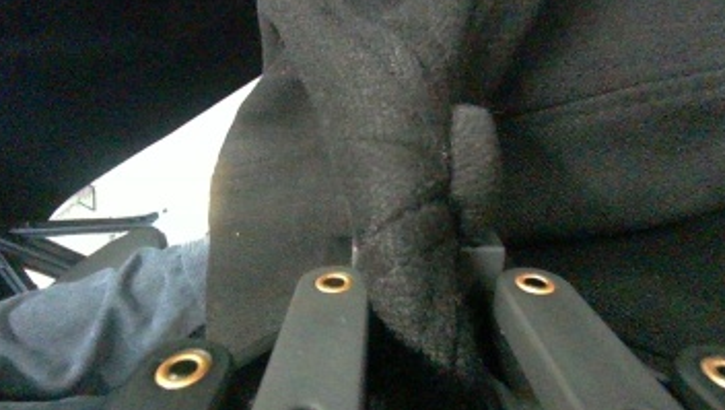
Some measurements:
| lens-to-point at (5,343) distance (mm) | 446 |
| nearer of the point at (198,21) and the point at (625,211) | point at (625,211) |
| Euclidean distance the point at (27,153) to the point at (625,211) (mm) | 1588 |
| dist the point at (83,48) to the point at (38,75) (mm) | 139 |
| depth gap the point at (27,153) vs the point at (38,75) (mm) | 177 |
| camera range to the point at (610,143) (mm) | 160 |
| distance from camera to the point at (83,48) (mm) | 1124 |
